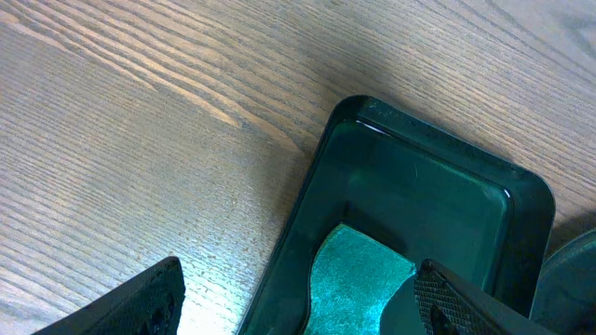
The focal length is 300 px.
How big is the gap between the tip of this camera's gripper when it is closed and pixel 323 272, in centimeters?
12.8

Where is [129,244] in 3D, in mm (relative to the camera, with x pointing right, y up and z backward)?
(-129, -58, -228)

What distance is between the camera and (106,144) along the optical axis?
0.239m

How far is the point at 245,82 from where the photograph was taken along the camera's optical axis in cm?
26.3

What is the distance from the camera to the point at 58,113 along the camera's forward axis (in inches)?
9.41

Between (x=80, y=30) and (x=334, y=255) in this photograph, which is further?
(x=80, y=30)

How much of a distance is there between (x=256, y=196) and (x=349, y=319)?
0.114 metres

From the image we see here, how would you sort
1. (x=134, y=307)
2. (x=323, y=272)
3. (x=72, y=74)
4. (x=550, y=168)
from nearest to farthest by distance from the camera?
1. (x=134, y=307)
2. (x=323, y=272)
3. (x=72, y=74)
4. (x=550, y=168)

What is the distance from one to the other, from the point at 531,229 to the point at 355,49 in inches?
8.34

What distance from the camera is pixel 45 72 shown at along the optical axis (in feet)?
0.799

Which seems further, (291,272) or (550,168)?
(550,168)

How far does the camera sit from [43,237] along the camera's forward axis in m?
0.222

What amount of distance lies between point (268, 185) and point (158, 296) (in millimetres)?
172

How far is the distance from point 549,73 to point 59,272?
18.53 inches

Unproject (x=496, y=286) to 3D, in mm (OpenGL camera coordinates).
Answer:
(163, -98, -248)

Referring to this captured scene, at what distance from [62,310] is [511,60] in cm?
44.6

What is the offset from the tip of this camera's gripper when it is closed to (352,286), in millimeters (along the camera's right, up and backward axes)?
(38, -49, -118)

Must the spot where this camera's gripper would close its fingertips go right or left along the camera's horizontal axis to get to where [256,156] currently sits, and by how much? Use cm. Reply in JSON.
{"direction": "left", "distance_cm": 3.5}

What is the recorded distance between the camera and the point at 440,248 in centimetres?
25.4

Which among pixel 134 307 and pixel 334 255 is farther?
pixel 334 255

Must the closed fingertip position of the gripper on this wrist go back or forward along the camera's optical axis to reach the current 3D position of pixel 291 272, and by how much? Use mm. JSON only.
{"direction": "forward", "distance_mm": 142}

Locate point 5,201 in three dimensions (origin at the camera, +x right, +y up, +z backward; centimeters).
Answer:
(-22.0, -2.5, -22.3)

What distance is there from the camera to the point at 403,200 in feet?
0.847

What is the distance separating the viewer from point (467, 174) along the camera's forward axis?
0.264 meters

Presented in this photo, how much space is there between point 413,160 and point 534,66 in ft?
0.563

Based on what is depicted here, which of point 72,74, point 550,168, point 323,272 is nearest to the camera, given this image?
point 323,272

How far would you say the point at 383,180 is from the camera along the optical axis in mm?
259
